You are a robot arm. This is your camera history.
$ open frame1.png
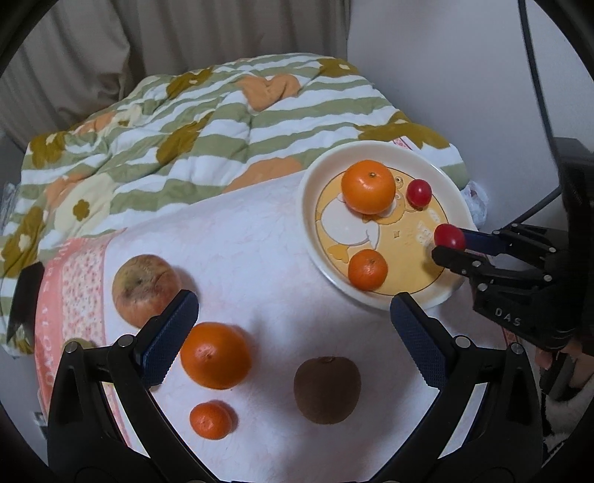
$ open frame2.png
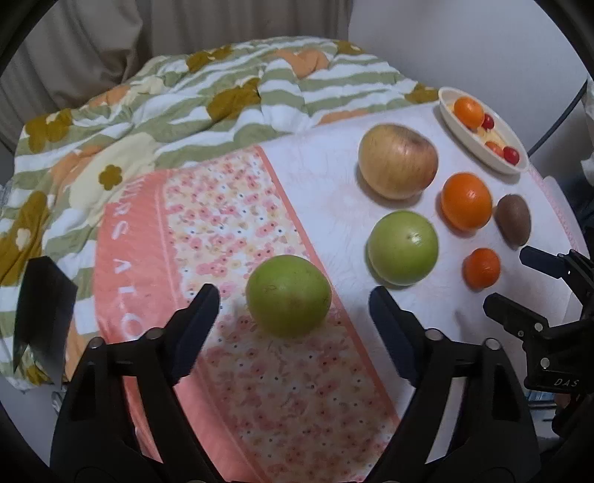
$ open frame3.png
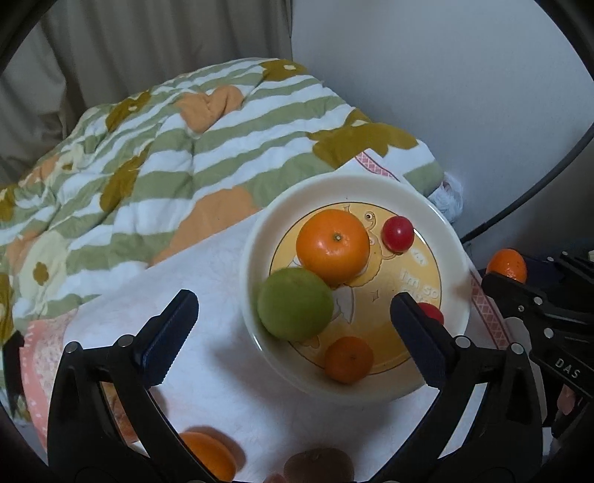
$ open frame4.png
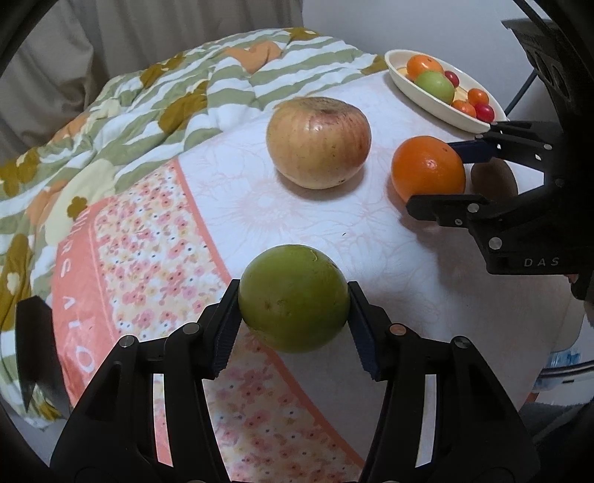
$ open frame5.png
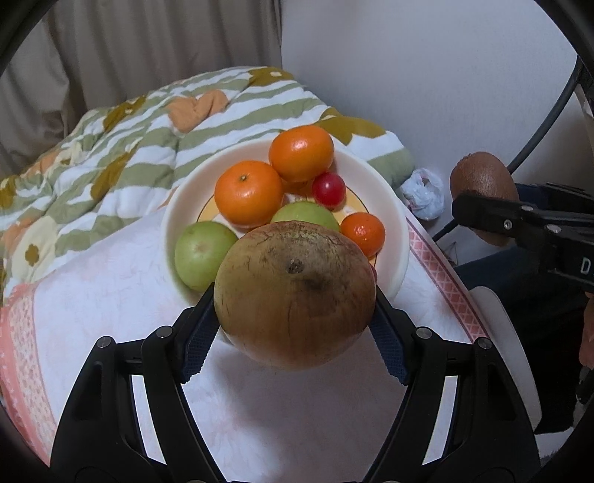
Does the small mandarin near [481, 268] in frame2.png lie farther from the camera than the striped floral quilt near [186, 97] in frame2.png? Nope.
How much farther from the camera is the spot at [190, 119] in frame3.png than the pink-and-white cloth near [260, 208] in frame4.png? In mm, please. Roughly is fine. 374 millimetres.
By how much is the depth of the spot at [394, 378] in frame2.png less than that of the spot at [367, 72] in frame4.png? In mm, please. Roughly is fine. 349 millimetres.
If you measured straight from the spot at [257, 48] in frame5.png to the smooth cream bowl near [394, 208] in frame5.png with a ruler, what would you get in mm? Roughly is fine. 1330 millimetres.
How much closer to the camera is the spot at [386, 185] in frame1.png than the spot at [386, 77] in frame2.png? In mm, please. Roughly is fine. 464 millimetres.
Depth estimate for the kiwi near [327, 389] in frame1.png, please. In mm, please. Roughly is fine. 135 millimetres.
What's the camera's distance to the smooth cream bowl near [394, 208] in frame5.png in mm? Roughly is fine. 184 millimetres.
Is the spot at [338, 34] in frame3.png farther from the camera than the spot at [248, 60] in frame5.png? Nope.
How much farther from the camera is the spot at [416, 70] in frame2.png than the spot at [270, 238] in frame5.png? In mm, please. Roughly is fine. 673 millimetres.
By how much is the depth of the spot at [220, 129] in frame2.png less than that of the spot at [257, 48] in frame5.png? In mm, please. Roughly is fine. 476 millimetres.
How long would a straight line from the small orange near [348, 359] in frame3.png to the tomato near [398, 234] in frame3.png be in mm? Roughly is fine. 114 millimetres.
